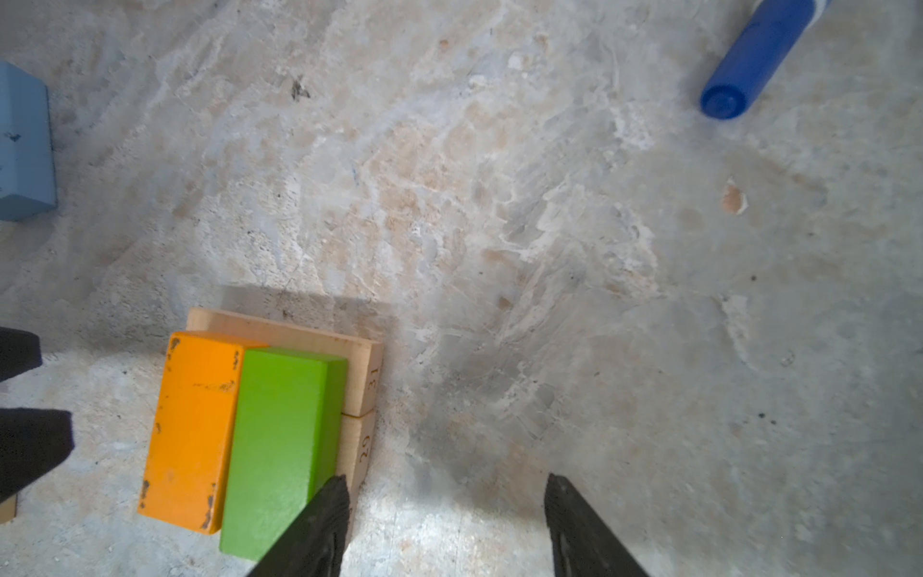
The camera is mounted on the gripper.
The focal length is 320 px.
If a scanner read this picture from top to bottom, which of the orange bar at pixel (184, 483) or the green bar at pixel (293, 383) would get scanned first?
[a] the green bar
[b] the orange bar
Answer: [a] the green bar
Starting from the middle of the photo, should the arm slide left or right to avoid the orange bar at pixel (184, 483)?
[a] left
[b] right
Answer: [b] right
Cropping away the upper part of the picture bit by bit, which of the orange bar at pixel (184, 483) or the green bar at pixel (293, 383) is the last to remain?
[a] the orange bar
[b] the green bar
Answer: [a] the orange bar
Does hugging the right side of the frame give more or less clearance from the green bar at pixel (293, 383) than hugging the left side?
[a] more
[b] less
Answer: [a] more
